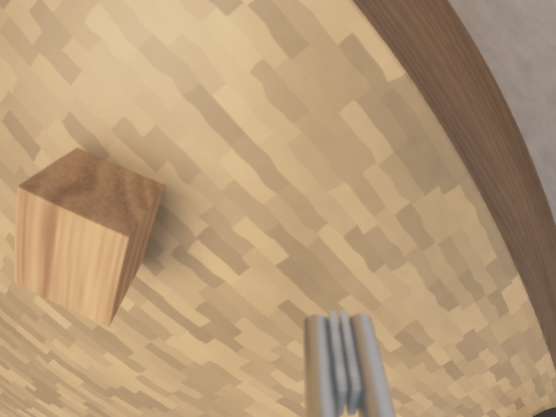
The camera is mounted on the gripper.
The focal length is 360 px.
[request] How far away does point (350, 301) sit from the point where this was shot, in mm? Roughly is fine. Number only.
[reply] 195
[request] How much farther off is point (50, 353) than point (390, 203), in mm? Roughly is fine. Number only.
[reply] 49
[request] The cube at (83, 232) and point (218, 339): which is further from the camera?
[reply] point (218, 339)
